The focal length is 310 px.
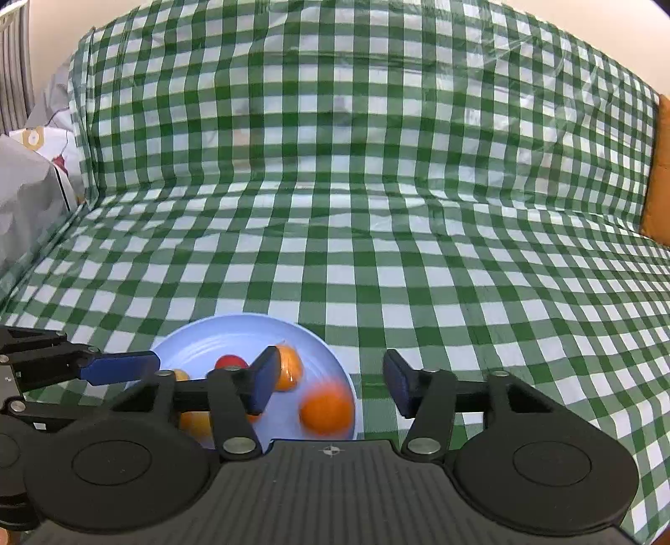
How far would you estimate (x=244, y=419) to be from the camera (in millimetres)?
67

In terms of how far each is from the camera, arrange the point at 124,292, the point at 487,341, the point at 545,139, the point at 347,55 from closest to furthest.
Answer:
the point at 487,341, the point at 124,292, the point at 347,55, the point at 545,139

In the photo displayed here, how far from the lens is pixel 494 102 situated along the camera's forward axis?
18.09 inches

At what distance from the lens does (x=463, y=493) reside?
4.2cm

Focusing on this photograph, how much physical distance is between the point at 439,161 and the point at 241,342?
469 mm

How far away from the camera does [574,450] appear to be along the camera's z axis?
0.144 feet

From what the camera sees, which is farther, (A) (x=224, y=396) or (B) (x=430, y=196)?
(B) (x=430, y=196)

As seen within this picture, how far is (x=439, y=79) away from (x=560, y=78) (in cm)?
29.2

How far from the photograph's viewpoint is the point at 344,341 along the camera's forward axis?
12.02 inches

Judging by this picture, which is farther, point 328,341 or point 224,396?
point 328,341

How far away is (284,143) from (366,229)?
0.23m

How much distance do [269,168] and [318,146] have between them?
10.0cm

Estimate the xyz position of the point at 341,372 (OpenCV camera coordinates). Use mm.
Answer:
(8, 75, 249)

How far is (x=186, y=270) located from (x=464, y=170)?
0.51 m

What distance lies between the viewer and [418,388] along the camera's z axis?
0.09 m

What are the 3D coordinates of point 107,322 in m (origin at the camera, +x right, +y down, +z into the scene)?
(-0.265, 0.049, 0.300)

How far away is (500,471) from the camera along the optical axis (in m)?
0.04

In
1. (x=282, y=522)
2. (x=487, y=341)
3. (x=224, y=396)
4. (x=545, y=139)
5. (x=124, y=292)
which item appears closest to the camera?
(x=282, y=522)

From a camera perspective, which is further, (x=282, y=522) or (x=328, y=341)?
(x=328, y=341)

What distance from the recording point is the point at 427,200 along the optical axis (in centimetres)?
49.2

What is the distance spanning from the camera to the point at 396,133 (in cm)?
50.7

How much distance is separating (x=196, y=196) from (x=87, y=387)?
380 mm

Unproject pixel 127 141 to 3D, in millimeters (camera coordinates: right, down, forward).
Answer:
(-408, -278, 483)
